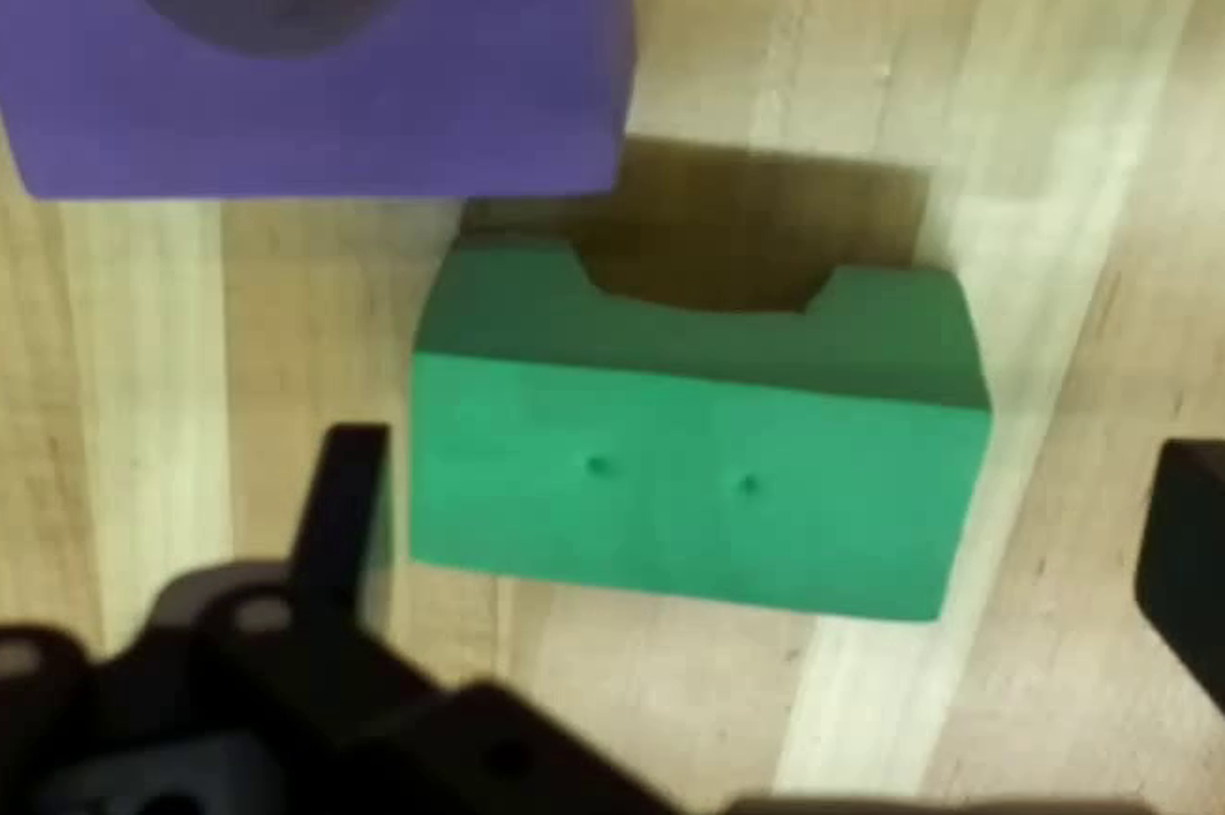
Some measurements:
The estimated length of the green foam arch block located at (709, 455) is 7.3cm.
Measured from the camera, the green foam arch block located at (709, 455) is 17.9cm away.
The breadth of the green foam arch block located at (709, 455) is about 3.9cm.
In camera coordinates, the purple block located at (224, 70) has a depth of 16.1cm.
